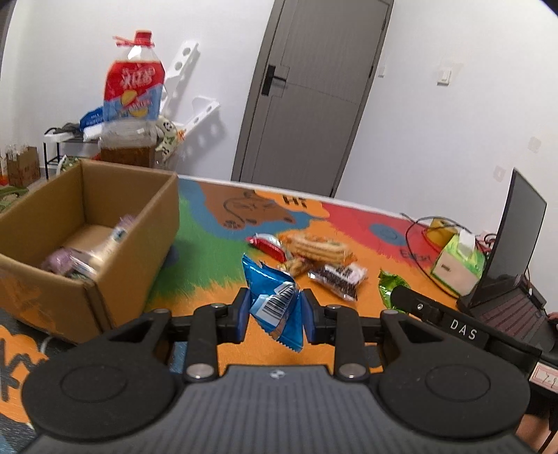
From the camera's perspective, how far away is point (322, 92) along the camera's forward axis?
167.4 cm

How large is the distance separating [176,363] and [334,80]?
1957 mm

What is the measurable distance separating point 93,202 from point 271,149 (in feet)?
5.57

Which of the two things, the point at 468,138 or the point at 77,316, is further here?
the point at 468,138

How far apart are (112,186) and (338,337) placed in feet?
1.06

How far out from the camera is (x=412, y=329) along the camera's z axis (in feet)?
0.28

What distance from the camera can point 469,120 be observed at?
821 mm

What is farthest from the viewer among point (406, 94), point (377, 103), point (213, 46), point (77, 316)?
point (377, 103)

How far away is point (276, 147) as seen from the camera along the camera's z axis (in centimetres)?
187.0

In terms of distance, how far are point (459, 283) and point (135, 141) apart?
2.038 ft

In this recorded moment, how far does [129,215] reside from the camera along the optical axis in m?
0.30

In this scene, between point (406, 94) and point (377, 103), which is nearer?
point (406, 94)

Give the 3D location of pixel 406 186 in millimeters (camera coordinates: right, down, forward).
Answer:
(699, -252, 1270)

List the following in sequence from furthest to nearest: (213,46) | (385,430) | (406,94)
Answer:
(213,46)
(406,94)
(385,430)

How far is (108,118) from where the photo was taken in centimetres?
32.4

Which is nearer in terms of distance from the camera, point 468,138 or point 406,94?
point 468,138

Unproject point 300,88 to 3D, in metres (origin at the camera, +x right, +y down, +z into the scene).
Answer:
(0.167, -1.028, 1.643)

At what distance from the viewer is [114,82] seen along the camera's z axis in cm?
29.9

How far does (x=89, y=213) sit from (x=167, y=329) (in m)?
0.32

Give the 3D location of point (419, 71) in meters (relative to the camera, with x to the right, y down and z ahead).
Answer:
(0.823, -0.935, 1.117)

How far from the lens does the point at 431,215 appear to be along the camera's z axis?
1.07 metres

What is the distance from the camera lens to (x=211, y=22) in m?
1.29

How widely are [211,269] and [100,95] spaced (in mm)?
1977
